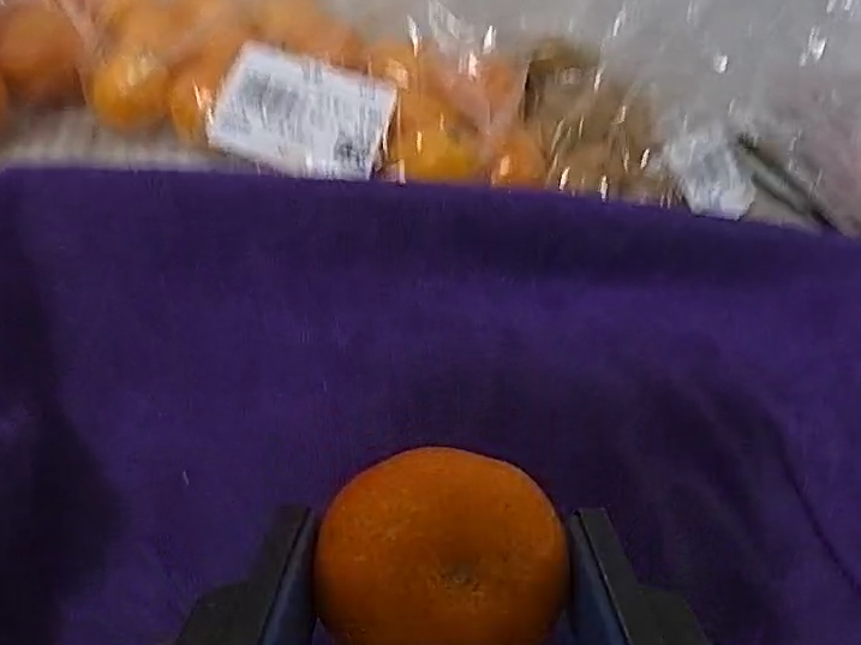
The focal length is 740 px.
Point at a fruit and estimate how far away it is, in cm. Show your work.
Location: (442, 571)
Endpoints: (318, 542), (563, 604)
Size in the image = sqrt((563 - 318)^2 + (604 - 542)^2) = 253 px
Actual size ≈ 3.8 cm
Depth = focal length * actual size / size in the image = 740 * 3.8 / 253 = 11.1 cm
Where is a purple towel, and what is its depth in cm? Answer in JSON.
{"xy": [123, 365], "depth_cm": 17.4}
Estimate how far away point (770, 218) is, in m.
0.276
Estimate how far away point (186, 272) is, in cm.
18.5
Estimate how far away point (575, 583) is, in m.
0.107
